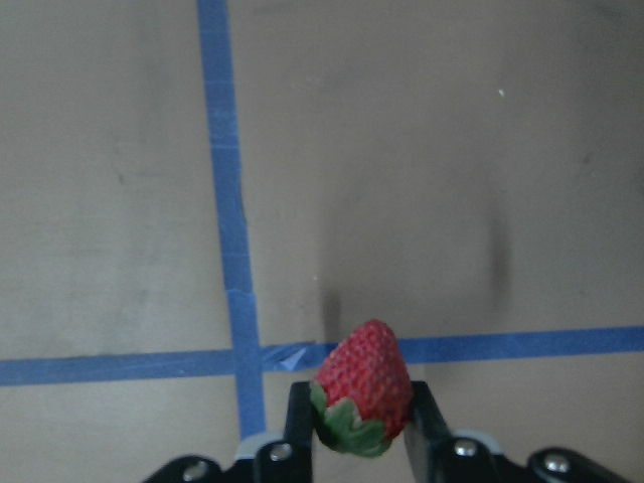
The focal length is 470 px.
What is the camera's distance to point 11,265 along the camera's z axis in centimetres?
16.5

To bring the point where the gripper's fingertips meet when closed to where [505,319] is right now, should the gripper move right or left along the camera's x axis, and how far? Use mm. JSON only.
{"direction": "right", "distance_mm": 54}

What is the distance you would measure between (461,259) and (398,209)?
2.9 centimetres

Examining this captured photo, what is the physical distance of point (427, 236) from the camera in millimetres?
165

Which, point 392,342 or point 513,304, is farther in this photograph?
point 513,304

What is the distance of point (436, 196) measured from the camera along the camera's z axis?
0.163m

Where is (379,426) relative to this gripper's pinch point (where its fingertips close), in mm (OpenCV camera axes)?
(3, -8, -33)

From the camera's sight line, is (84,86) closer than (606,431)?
Yes

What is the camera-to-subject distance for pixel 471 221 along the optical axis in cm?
16.4

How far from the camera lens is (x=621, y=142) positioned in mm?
160

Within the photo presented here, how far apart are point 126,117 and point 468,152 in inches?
4.61

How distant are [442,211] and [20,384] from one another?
167 mm

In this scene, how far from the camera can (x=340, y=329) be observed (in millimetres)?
170

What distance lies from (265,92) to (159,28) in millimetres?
40

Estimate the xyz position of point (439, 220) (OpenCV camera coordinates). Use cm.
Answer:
(4.1, -0.8, 16.4)

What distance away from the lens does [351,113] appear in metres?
0.158

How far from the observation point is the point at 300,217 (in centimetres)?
16.4

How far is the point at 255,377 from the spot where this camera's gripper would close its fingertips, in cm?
4.0

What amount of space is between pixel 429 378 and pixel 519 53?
0.118m

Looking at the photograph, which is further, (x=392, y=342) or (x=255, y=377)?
(x=255, y=377)

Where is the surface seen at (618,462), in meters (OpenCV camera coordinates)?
(0.114, 0.085, 0.179)

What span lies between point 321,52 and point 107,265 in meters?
0.105

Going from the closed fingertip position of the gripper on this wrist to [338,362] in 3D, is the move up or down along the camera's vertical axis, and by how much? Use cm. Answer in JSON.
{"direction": "up", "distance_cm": 2.3}

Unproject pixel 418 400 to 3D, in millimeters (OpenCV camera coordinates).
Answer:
(29, 48, 142)

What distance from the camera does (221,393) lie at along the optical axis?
0.568ft
